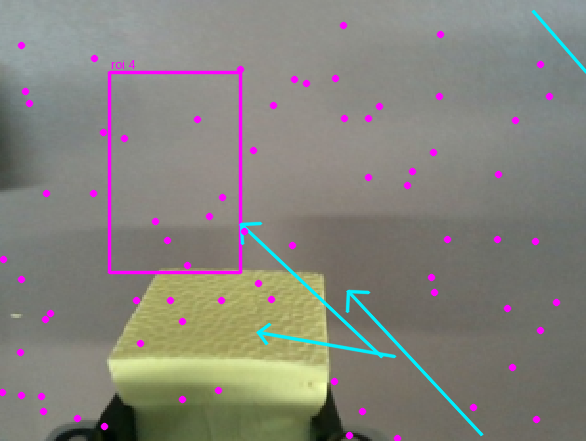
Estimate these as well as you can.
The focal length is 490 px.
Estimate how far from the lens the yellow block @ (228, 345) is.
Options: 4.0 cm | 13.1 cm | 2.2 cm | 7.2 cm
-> 13.1 cm
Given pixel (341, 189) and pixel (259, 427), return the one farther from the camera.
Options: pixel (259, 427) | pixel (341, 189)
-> pixel (341, 189)
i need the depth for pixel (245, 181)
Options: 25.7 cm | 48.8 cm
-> 25.7 cm
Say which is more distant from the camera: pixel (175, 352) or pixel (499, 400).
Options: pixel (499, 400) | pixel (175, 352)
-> pixel (499, 400)
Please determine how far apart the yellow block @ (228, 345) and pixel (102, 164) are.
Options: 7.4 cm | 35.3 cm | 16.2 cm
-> 16.2 cm
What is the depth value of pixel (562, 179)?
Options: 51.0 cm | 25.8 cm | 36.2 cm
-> 25.8 cm
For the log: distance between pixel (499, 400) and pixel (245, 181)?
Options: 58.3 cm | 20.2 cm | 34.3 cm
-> 20.2 cm
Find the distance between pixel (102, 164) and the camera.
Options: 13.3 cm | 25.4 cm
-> 25.4 cm
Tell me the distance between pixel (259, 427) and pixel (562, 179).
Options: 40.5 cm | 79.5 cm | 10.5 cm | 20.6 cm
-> 20.6 cm
